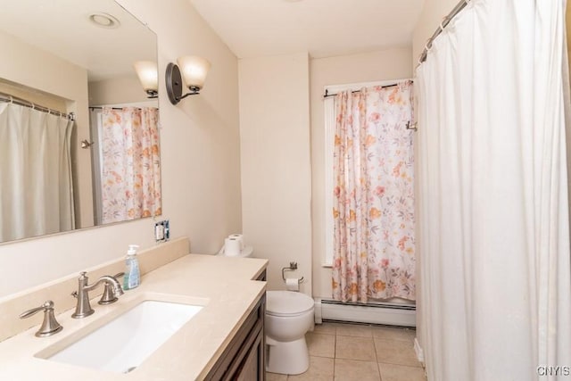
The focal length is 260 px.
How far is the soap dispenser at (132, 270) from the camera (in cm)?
106.3
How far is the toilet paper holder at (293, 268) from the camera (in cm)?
242.0
